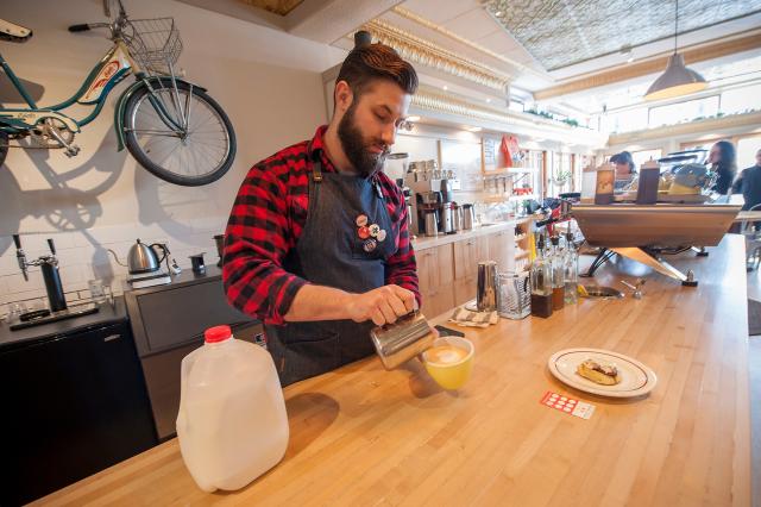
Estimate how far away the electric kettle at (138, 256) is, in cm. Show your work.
Edge pixels: (118, 264), (167, 247)
True size parallel to the image plane: about 33.2 cm
Apparent size = sqrt((167 - 118)^2 + (264 - 247)^2) = 52 px
Focal length: about 320 px
Distance = focal length * true size / apparent size = 320 * 33.2 / 52 = 204.3 cm
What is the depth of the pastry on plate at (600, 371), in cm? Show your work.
Edge pixels: (577, 367), (619, 380)
True size parallel to the image plane: about 11.8 cm
Apparent size = sqrt((619 - 577)^2 + (380 - 367)^2) = 44 px
Distance = focal length * true size / apparent size = 320 * 11.8 / 44 = 85.8 cm
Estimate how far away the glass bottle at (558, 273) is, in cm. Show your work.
Edge pixels: (557, 236), (558, 309)
True size parallel to the image plane: about 31.3 cm
Apparent size = sqrt((558 - 557)^2 + (309 - 236)^2) = 73 px
Distance = focal length * true size / apparent size = 320 * 31.3 / 73 = 137.2 cm
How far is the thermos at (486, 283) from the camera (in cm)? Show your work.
Edge pixels: (486, 261), (486, 311)
True size parallel to the image plane: about 21.4 cm
Apparent size = 311 - 261 = 50 px
Distance = focal length * true size / apparent size = 320 * 21.4 / 50 = 137.0 cm
